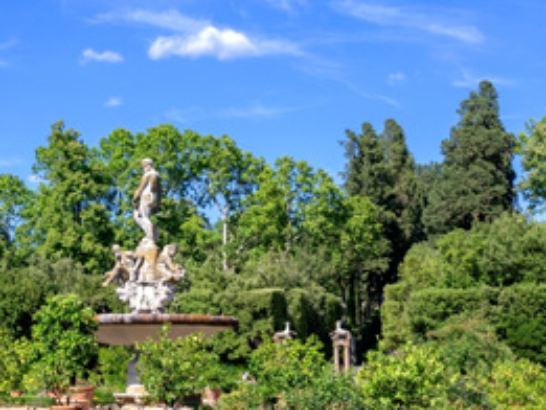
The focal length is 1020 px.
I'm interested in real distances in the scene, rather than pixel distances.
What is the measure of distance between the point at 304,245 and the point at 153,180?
2944 cm

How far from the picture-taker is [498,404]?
17767 millimetres

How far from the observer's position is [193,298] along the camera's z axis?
121 feet

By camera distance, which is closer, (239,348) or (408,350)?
(408,350)

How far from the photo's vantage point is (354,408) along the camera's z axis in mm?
17127

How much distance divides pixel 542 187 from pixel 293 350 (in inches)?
1426

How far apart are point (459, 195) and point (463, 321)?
22.7 metres

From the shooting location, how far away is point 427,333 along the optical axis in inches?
1373

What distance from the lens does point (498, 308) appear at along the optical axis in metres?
34.5

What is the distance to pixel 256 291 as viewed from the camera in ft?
120

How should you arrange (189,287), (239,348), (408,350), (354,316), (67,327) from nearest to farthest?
(408,350) < (67,327) < (239,348) < (189,287) < (354,316)

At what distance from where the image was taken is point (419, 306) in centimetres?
3659

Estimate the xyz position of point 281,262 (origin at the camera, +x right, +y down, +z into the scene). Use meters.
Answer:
(0.33, 2.47, 43.84)

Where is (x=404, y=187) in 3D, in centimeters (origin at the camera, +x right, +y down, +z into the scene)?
(759, -99, 6098)

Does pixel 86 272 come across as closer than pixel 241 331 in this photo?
No

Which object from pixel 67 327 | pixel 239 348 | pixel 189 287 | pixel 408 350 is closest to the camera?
pixel 408 350

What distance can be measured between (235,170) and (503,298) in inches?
773

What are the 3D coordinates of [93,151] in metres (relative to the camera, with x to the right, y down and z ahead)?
(-8.52, -2.54, 47.90)

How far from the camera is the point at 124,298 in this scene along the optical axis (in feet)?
72.1

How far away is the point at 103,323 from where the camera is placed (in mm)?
20460

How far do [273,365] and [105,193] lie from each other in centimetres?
2837

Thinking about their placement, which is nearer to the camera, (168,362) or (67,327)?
(168,362)

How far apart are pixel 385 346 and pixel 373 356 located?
90.5ft
